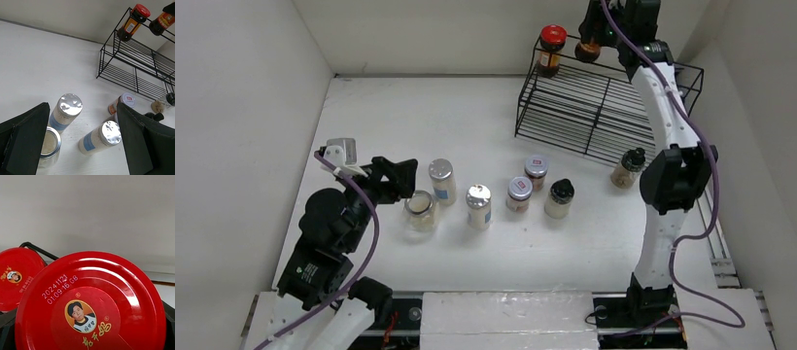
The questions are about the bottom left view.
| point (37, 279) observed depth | 9.5 cm |
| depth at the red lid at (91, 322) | 8.6 cm |
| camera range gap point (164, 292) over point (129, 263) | 35.3 cm |
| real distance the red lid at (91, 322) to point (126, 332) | 1.5 cm |
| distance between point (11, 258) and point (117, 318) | 15.2 cm |
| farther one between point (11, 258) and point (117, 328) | point (11, 258) |
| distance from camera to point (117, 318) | 8.6 cm |
